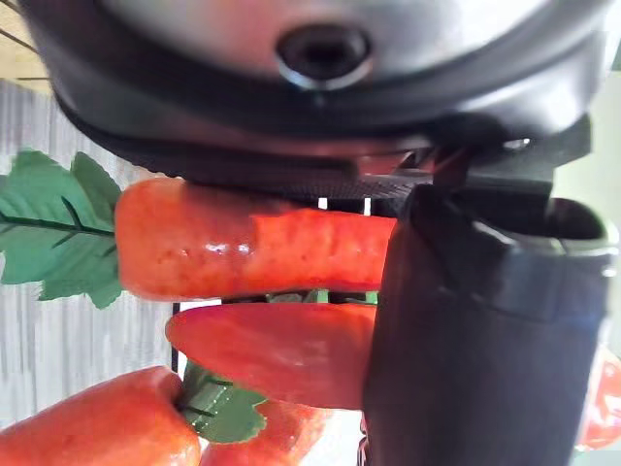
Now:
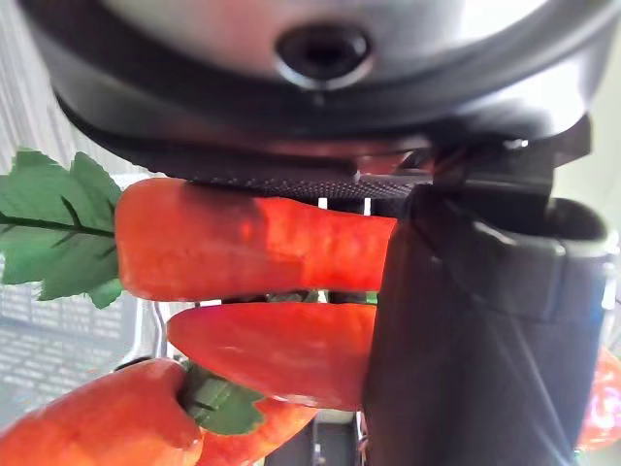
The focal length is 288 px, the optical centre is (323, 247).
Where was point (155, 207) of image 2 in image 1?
moved
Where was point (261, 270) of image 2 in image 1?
moved
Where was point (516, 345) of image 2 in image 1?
moved
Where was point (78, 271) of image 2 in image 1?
moved
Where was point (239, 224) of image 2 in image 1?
moved
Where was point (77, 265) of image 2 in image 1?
moved
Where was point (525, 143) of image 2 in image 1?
moved
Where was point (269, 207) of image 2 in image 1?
moved
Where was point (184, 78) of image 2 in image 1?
on the gripper
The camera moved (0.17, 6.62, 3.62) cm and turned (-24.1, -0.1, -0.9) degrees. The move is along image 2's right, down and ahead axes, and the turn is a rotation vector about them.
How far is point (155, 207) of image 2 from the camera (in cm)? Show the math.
Same point in image 1: it moved, so can't triangulate
Estimated depth: about 7.7 cm
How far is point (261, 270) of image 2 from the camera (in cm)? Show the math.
Same point in image 1: it moved, so can't triangulate
Estimated depth: about 8.1 cm
